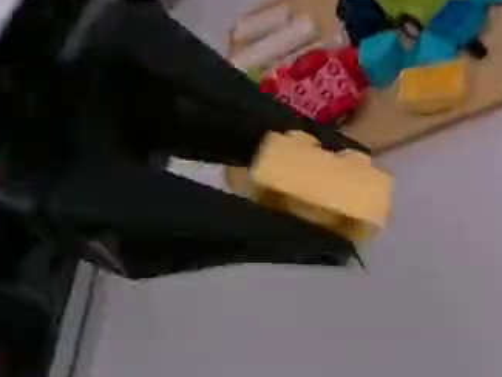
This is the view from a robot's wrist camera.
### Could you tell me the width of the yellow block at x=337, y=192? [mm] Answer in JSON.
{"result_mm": 18}

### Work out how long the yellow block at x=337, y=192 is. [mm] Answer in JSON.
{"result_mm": 35}

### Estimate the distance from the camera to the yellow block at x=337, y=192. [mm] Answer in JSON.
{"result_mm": 147}

